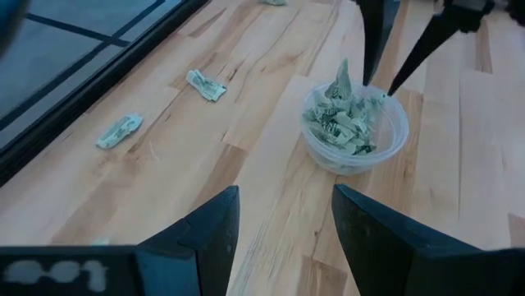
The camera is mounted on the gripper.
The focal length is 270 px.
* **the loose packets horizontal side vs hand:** Left
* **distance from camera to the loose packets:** 311 mm
